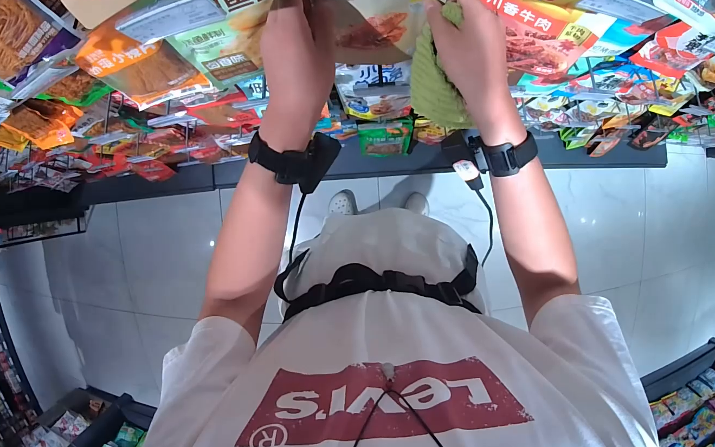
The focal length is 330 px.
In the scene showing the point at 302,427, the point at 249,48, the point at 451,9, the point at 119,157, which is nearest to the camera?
the point at 302,427

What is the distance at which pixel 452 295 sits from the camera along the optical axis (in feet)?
1.384

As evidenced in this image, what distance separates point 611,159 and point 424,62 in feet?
4.584

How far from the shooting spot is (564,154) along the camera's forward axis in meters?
1.302

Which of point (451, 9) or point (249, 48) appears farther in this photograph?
point (249, 48)

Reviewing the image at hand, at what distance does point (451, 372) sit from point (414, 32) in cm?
36.4

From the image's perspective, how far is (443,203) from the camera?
1.584 metres

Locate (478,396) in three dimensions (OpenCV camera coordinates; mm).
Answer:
(90, 133, 217)

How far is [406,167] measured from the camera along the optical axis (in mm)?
1366

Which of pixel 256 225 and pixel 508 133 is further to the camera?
pixel 256 225

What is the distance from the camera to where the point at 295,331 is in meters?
0.335

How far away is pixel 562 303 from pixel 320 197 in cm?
131.4

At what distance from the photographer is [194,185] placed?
5.031 ft

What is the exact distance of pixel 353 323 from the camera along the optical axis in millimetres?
331

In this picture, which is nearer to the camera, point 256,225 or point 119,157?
point 256,225

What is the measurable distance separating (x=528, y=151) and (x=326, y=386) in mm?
295

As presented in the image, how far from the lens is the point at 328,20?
0.284 m

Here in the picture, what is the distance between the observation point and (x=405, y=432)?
193 millimetres

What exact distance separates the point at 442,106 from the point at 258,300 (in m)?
0.333

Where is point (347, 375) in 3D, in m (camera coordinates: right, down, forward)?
(-0.009, 0.125, 0.254)

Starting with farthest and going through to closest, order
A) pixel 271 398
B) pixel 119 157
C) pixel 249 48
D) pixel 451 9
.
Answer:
pixel 119 157
pixel 249 48
pixel 451 9
pixel 271 398

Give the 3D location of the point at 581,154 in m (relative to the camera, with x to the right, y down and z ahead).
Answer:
(1.036, -0.313, 1.265)

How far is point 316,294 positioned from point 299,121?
0.790 ft
